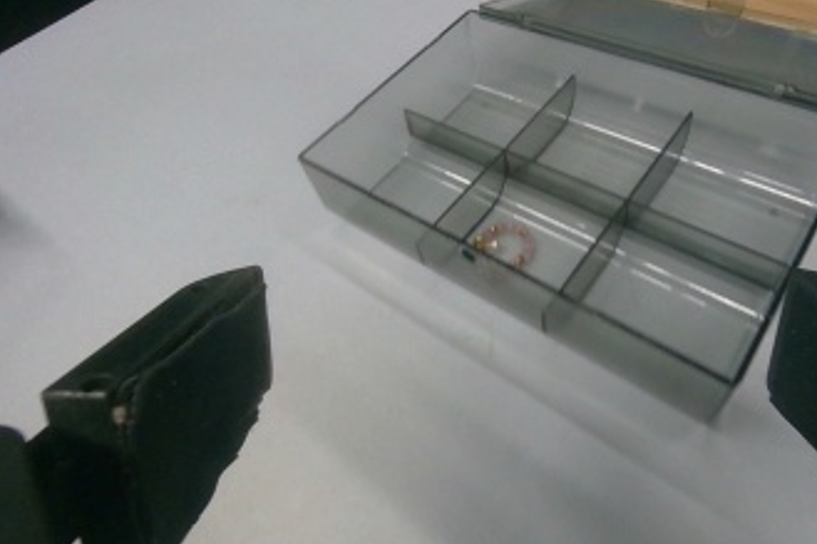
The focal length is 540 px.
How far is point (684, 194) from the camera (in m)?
0.24
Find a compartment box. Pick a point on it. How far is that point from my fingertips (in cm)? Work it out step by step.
Where the fingertips would meet: pixel (506, 292), depth ≈ 11.2 cm
Compartment box: pixel (597, 155), depth ≈ 25.7 cm
Forward = object depth − fingertip depth = 25.7 − 11.2 = 14.5 cm
Right of the fingertips ≈ 5.5 cm
Down from the fingertips ≈ -5.7 cm
Distance = √(forward² + right² + down²) = √(14.5² + 5.5² + (-5.7)²) = 16.5 cm
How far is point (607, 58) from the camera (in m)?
0.25
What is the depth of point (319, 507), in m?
0.18
